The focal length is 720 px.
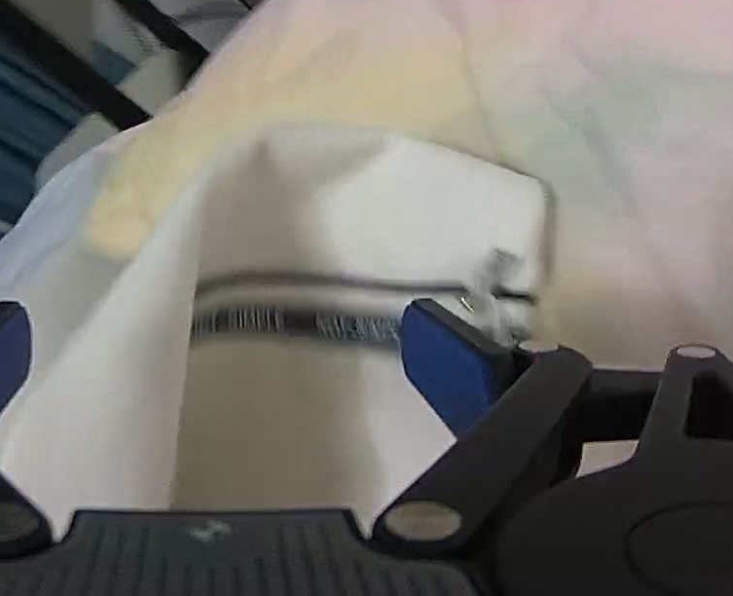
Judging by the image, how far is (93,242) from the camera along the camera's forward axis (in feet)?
1.550

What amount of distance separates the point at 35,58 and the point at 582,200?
761mm

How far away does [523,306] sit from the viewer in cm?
26.2

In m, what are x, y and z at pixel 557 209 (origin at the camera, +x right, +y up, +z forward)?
(0.074, 0.031, 0.272)

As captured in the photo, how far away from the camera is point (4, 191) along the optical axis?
1.810 meters

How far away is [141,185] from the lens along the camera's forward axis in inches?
18.25

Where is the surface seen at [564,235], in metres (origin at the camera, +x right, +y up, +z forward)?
(0.076, 0.021, 0.268)

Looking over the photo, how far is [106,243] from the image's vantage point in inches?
18.09

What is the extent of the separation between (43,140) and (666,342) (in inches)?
71.31

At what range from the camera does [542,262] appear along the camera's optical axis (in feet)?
0.876

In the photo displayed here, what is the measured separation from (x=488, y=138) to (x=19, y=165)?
5.850 ft

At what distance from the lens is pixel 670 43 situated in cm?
25.1

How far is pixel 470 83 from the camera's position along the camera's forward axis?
31.0cm

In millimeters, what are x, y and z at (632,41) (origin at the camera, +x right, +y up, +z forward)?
(109, 95, 261)

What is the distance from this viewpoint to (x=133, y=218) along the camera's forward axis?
0.451 meters
